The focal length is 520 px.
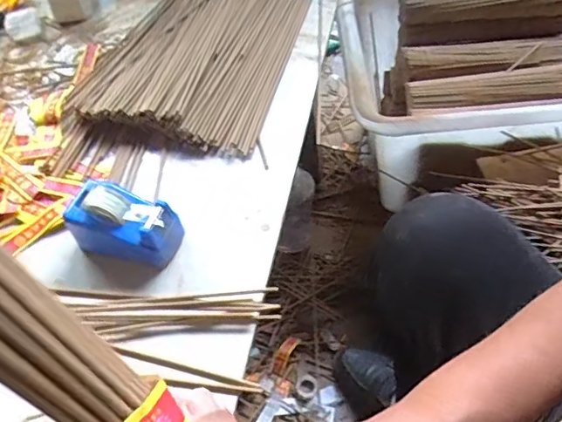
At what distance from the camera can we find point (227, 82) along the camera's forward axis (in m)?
0.629

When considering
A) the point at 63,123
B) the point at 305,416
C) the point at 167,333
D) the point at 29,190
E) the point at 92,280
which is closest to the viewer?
the point at 167,333

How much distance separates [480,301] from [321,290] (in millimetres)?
471

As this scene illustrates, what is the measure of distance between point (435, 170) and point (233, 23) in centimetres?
37.7

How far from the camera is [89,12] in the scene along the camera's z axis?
0.766m

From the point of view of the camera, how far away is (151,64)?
632mm

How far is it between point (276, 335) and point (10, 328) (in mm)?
764

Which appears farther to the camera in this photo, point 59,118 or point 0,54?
point 0,54

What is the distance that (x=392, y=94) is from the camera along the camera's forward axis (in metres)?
1.005

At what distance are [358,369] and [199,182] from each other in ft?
1.442

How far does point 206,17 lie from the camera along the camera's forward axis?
683mm

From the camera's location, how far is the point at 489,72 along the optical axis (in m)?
0.910

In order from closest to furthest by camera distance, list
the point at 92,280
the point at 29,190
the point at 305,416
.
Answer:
the point at 92,280, the point at 29,190, the point at 305,416

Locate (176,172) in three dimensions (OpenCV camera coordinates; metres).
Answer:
(-0.113, -0.042, 0.561)

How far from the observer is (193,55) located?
0.644 metres

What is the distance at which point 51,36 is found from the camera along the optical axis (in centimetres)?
74.1

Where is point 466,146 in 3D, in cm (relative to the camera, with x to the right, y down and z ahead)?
(28.9, -10.0, 81.0)

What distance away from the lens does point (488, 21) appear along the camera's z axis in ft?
3.140

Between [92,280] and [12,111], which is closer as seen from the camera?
[92,280]

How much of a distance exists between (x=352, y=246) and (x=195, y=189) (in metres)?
0.512

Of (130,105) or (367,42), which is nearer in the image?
(130,105)

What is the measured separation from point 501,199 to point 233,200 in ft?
1.295

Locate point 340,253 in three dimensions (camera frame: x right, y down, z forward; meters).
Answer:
(0.114, 0.080, 0.987)
